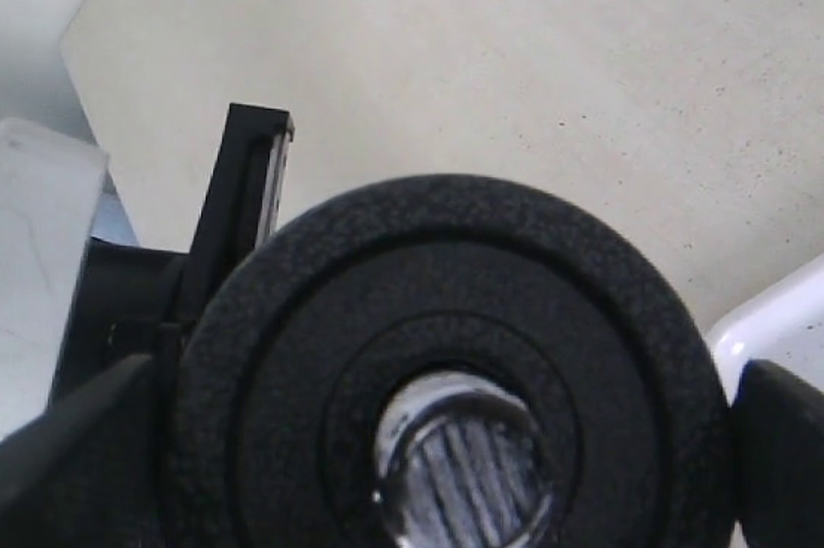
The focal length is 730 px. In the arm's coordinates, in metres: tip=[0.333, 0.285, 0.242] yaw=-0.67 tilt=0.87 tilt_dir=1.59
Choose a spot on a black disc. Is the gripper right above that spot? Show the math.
Black disc: at (452, 277)
Spot straight below the gripper: (455, 408)
Offset right in the image: about 0.011 m
Offset up in the image: about 0.018 m
Image right, in the arm's axes = (cos(yaw), sin(yaw)) = (cos(-0.67), sin(-0.67)) = (0.784, -0.621)
Image up, in the arm's axes = (-sin(yaw), cos(yaw)) = (0.621, 0.784)
Move = offset right * image right + offset up * image up = 0.011 * (0.784, -0.621) + 0.018 * (0.621, 0.784) = (0.020, 0.007) m
Target = tip + move = (0.333, 0.285) + (0.020, 0.007) = (0.353, 0.292) m
Distance to move = sqrt(0.020^2 + 0.007^2) = 0.021 m
Lined up (within 0.02 m)? 0.021 >= 0.02, so no
